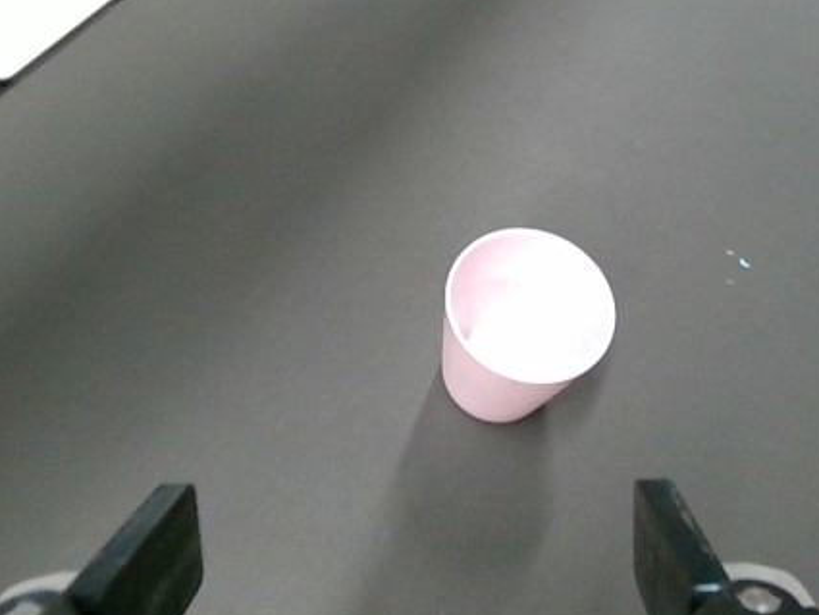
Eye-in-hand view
**The pink cup @ (525, 326) sideways from the fingers: how far in centimeters?**
4.1 centimetres right.

**How far is it, along the gripper's heading, from the fingertips to the pink cup @ (525, 326) in centimeters?**
About 23.4 centimetres.

